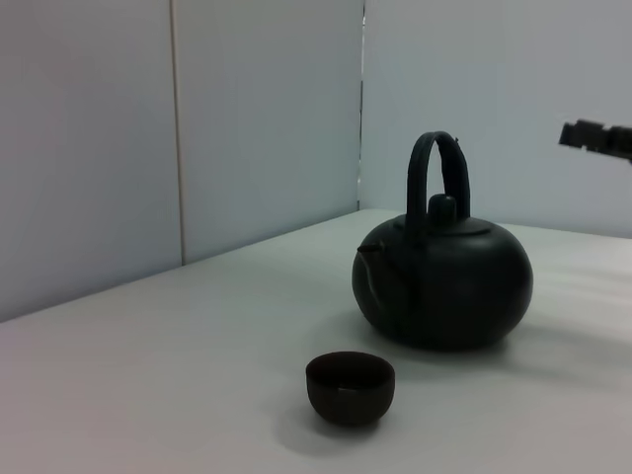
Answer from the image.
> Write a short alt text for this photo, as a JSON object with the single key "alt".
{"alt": "Dark teapot and small dark cup on a white surface with pale panels behind"}
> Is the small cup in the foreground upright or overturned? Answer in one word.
Upright
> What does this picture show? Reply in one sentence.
A dark, round teapot with an arched handle sits on a white surface behind a small dark cup, with pale panels in the background.
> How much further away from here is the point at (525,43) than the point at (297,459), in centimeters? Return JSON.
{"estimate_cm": 50.1}
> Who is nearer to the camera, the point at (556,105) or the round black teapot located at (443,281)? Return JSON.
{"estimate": "round black teapot located at (443,281)"}
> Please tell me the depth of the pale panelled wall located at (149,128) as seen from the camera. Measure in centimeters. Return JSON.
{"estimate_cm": 59.4}
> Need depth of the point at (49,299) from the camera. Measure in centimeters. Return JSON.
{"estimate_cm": 53.4}
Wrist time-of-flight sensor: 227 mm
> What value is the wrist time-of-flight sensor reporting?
227 mm
